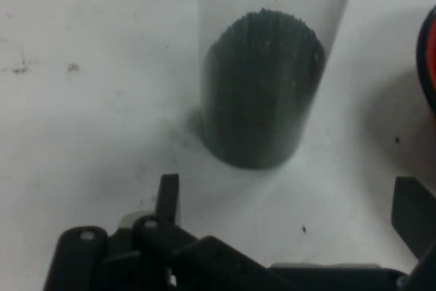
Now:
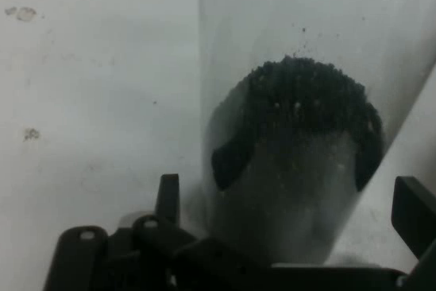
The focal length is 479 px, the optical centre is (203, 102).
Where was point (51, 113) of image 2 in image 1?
[87, 52]
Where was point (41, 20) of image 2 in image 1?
out of view
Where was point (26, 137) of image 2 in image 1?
[70, 70]
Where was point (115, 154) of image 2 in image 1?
[136, 85]
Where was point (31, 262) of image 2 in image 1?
[76, 156]
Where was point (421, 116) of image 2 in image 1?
[376, 63]
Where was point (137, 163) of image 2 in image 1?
[153, 91]
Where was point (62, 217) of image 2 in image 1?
[97, 127]
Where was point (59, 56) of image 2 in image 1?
[92, 9]
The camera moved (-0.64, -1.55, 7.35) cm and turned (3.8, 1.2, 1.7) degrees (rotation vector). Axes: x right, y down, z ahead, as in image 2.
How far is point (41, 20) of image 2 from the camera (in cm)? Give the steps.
Same point in image 1: out of view, so can't triangulate
Estimated depth: about 30.3 cm
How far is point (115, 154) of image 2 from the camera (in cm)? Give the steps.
Same point in image 1: (136, 85)
Lens distortion: small
With the camera's turn undone = (136, 85) rotated by (-3.8, -1.2, -1.7) degrees = (126, 119)
Shift in y = 119 - 154 = -35 px
Pixels from centre = 119 - 102 = 17 px
Depth = (focal length * move down - pixels from centre * move ahead) / shift = (479 * (-1.55) - 17 * 7.35) / (-35) = (-742.45 - 124.95) / (-35) = -867.4 / (-35) = 24.8 cm
